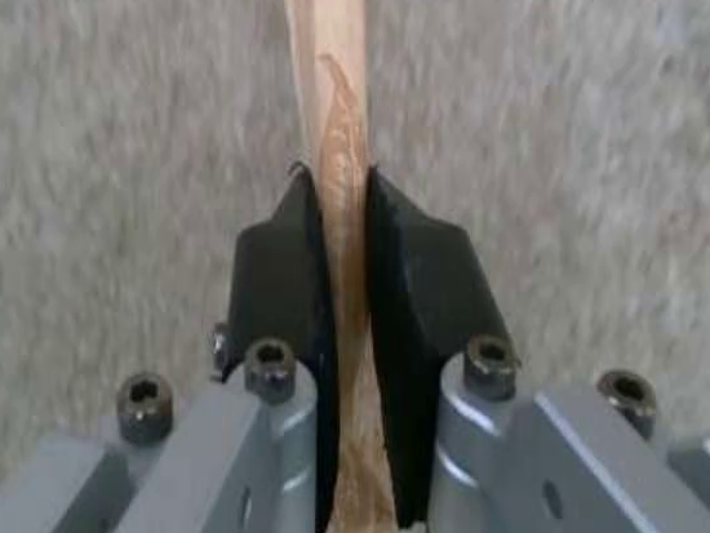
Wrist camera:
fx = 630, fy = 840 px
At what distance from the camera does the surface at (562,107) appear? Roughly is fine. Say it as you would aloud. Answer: fifteen centimetres
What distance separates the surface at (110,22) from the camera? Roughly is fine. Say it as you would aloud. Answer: fourteen centimetres
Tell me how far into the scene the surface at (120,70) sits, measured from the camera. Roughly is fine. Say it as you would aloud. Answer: fourteen centimetres
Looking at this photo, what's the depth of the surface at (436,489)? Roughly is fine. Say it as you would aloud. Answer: ten centimetres
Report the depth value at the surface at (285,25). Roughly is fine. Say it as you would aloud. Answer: fourteen centimetres
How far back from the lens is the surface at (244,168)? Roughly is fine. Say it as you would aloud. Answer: fourteen centimetres
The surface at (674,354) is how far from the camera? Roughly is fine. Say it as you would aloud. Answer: fifteen centimetres
